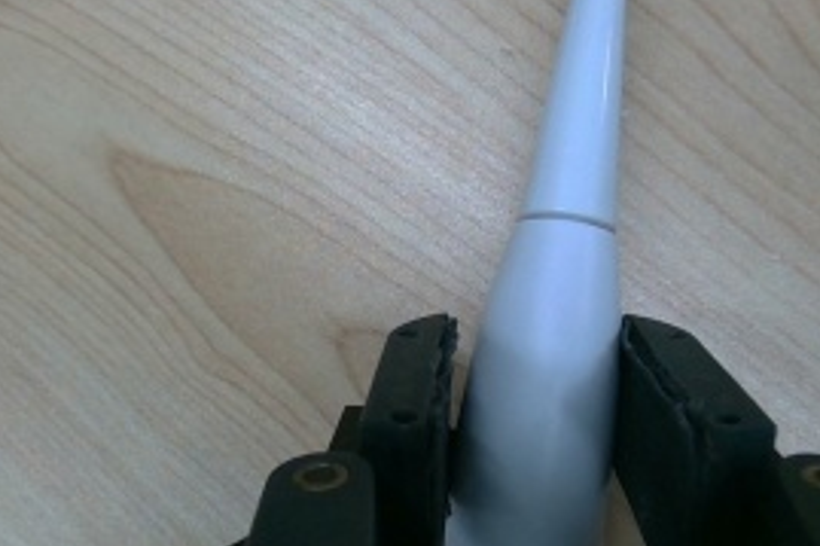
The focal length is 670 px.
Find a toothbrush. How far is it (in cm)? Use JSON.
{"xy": [550, 358], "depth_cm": 8.6}
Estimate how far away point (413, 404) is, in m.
0.074
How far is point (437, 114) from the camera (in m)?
0.121
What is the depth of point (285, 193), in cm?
12.2
